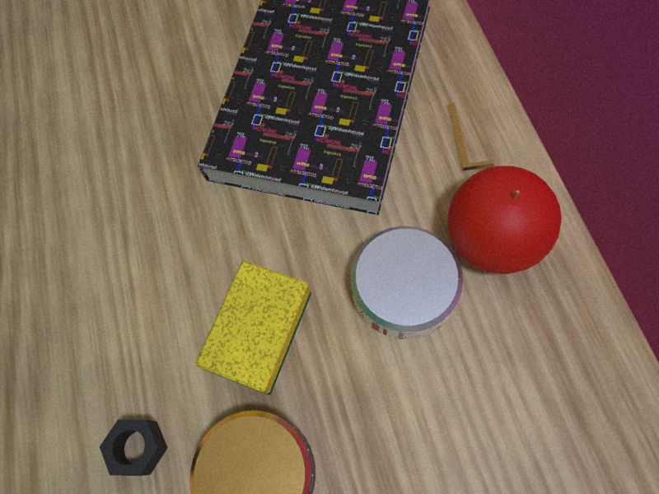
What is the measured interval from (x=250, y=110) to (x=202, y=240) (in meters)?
0.124

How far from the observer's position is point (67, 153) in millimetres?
515

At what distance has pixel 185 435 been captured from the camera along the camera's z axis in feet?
1.354

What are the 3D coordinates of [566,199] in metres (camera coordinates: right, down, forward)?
(0.200, -0.040, 0.455)

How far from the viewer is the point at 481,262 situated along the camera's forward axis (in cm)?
39.6

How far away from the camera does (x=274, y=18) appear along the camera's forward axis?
0.516 metres

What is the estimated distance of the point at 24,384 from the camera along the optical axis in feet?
1.436

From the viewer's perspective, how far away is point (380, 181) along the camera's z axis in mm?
445

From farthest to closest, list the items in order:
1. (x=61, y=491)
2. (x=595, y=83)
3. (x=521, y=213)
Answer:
(x=595, y=83)
(x=61, y=491)
(x=521, y=213)

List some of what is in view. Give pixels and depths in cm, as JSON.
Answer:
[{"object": "nut", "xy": [118, 445], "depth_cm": 40.3}, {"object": "hex key", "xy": [461, 143], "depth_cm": 47.6}, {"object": "sponge", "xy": [254, 327], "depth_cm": 41.0}, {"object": "can", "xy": [406, 281], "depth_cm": 40.5}]

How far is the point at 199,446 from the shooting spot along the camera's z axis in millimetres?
377

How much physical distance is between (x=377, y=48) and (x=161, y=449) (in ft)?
1.266

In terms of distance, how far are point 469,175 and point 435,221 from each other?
0.053 meters

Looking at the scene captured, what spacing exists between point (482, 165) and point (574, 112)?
0.707m

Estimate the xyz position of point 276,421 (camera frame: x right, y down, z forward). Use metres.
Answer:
(-0.037, 0.123, 0.377)

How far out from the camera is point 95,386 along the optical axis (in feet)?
1.417

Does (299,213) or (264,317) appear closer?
(264,317)

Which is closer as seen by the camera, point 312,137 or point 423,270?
point 423,270
